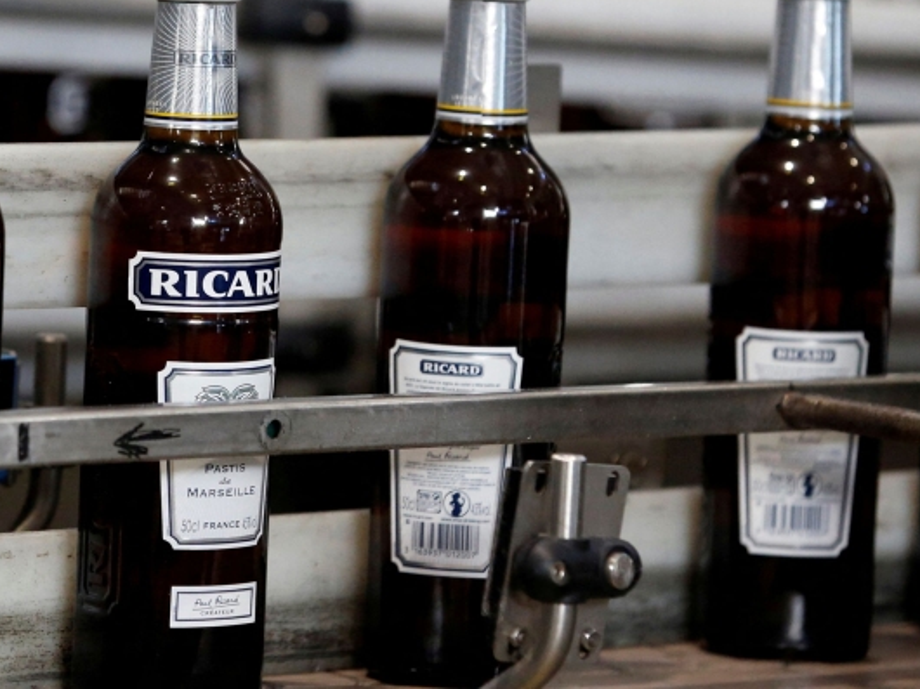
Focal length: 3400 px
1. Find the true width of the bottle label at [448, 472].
0.05 m
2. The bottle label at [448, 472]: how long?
0.09 m
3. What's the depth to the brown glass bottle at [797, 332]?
1.39 m
